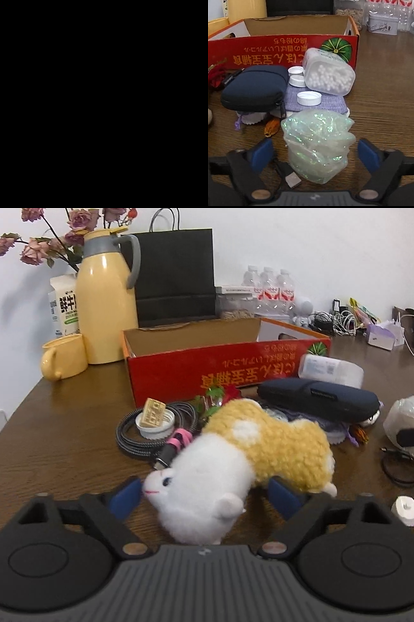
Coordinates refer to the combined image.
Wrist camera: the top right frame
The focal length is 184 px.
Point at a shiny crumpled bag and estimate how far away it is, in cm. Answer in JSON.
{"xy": [317, 144], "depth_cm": 13.2}
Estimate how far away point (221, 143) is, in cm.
19.1
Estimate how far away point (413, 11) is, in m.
0.592
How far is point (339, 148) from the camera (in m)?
0.135
